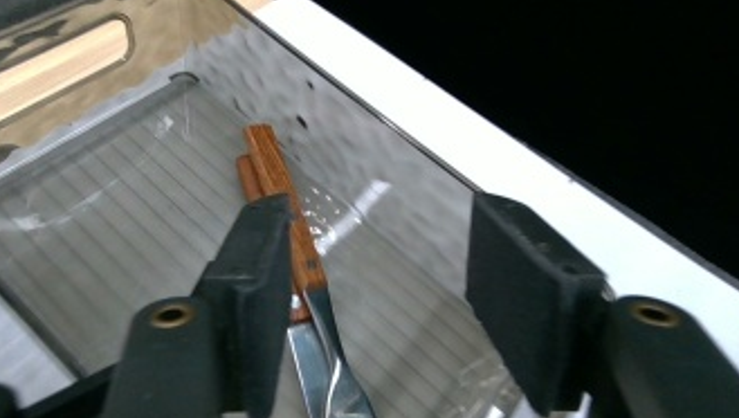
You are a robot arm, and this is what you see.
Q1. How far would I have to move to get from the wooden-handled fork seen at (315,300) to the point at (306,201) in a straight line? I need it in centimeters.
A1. They're about 6.3 centimeters apart.

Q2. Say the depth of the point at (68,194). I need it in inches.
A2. Roughly 9.5 inches.

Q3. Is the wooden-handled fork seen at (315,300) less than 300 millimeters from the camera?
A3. Yep

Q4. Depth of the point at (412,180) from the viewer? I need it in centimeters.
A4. About 23.2 centimeters from the camera.

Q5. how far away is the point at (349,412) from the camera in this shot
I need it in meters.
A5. The depth is 0.219 meters.

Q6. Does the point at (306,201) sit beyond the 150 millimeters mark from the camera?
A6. Yep

